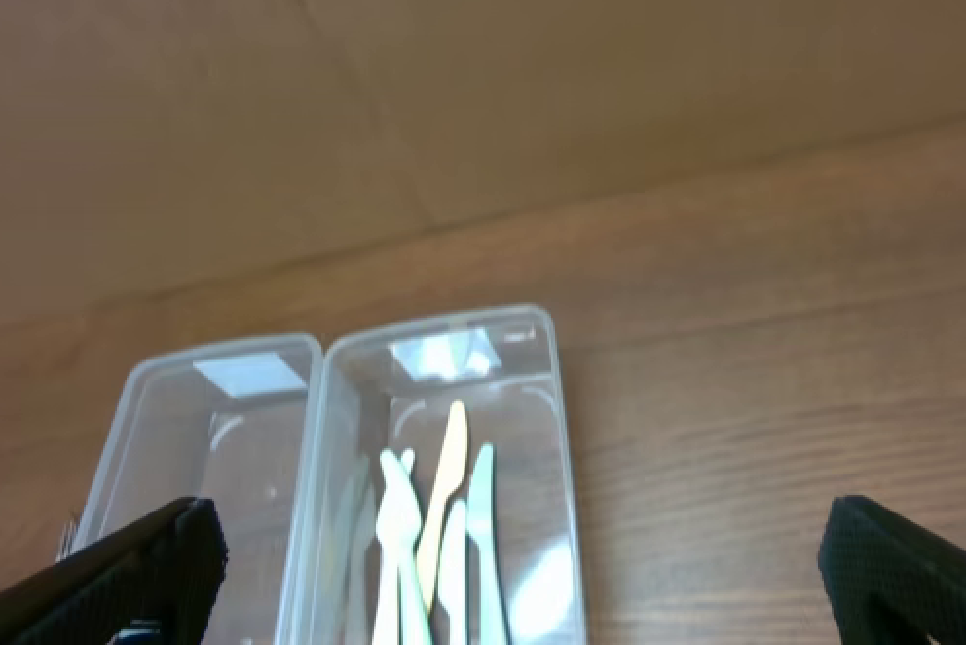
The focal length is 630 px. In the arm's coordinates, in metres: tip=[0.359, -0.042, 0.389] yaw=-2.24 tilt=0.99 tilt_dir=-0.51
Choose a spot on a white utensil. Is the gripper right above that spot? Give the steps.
White utensil: at (483, 470)
Spot straight below the gripper: (655, 642)
Error right in the image ≈ -0.123 m
Error up in the image ≈ 0.125 m
Image right, in the arm's axes = (cos(yaw), sin(yaw)) = (cos(-2.24), sin(-2.24)) = (-0.620, -0.784)
Image up, in the arm's axes = (-sin(yaw), cos(yaw)) = (0.784, -0.620)
Move = error right · image right + error up · image up = -0.123 · (-0.620, -0.784) + 0.125 · (0.784, -0.620) = (0.174, 0.019) m
Target = tip + move = (0.359, -0.042) + (0.174, 0.019) = (0.533, -0.023) m
Length of the move = √(0.174² + 0.019²) = 0.175 m
Lined up (within 0.02 m)? 0.175 ≥ 0.02, so no
